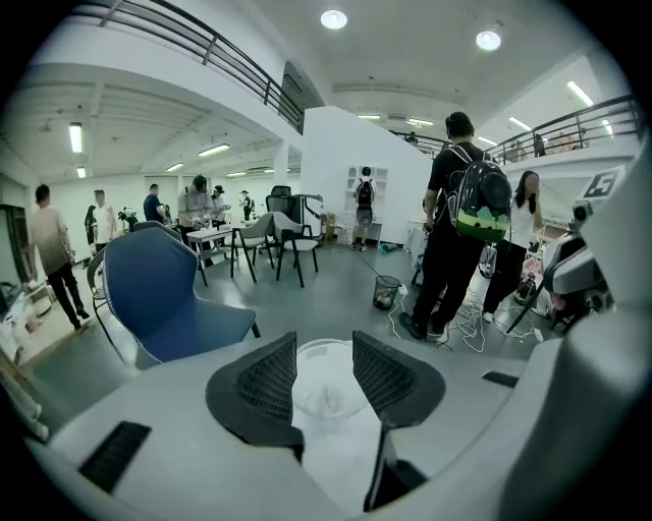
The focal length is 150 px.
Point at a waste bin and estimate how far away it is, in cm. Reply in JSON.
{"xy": [388, 286], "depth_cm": 150.2}
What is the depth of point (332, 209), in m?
4.331
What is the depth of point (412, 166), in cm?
348.8
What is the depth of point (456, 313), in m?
1.446
